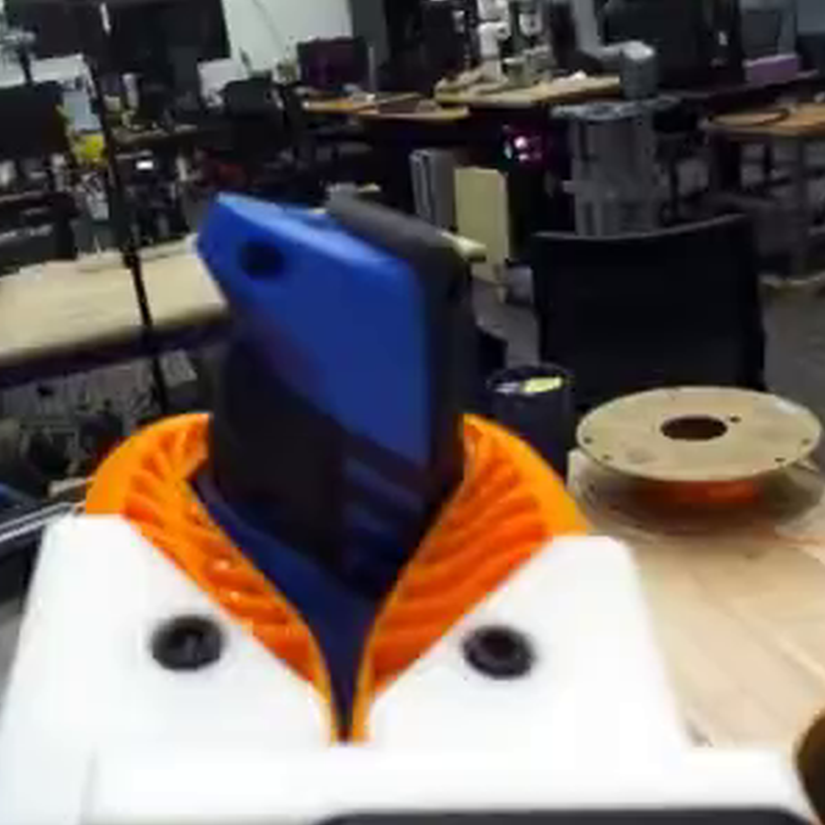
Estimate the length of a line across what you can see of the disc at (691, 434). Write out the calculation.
Physical size ≈ 19.3 cm
Edges: (579, 434), (820, 434)
Size in pixels = 820 - 579 = 241 px
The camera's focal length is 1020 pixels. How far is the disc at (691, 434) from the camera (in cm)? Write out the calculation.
Distance from the camera = focal length × physical size / size in pixels = 1020 × 19.3 / 241 = 81.7 cm
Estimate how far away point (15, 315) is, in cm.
219.5
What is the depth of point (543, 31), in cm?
489.7
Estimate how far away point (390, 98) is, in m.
5.676
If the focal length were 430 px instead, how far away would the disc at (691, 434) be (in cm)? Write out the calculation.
Distance from the camera = focal length × physical size / size in pixels = 430 × 19.3 / 241 = 34.4 cm
